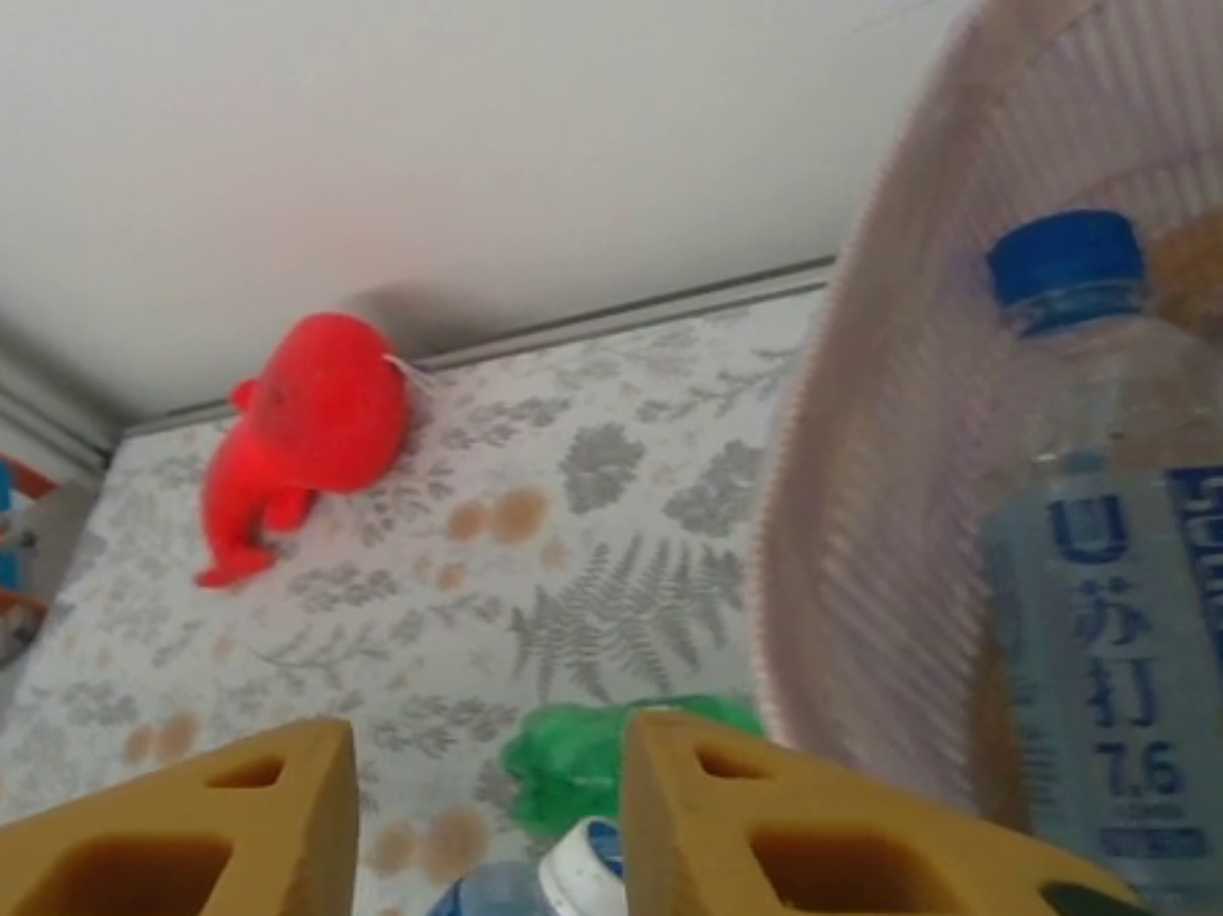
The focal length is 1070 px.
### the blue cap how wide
It's about 1.8 centimetres across.

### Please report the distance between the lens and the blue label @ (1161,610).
About 20.2 centimetres.

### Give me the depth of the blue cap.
Approximately 24.5 centimetres.

